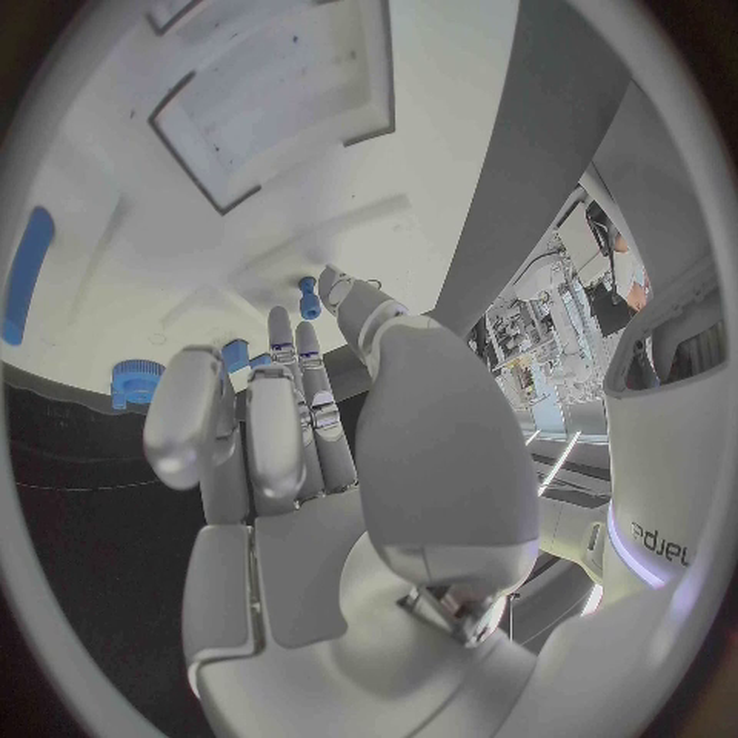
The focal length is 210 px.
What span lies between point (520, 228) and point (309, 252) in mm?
199

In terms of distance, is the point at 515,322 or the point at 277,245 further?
the point at 515,322

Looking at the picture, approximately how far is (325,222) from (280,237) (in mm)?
24

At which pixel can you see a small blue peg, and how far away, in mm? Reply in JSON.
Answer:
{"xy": [308, 297], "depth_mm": 119}

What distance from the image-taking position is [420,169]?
0.279 ft

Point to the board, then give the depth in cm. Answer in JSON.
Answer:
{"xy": [232, 202], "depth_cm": 5.5}

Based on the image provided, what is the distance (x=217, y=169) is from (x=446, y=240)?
0.498 ft

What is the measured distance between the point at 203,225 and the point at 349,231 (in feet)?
0.25

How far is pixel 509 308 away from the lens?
2.72 m

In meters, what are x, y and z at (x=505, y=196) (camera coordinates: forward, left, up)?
(0.112, -0.105, 0.102)

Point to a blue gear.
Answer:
[134,377]

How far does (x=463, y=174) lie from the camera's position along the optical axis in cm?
9.2

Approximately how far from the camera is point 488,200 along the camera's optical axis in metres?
0.11

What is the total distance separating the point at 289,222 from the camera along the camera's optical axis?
0.293ft

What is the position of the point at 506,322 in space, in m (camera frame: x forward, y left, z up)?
(2.749, -2.242, 0.571)

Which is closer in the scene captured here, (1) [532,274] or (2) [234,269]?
(2) [234,269]

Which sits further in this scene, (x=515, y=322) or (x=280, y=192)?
(x=515, y=322)

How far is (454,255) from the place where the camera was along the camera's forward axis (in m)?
0.17

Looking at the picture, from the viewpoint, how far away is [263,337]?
16.5cm

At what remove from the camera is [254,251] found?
0.10m
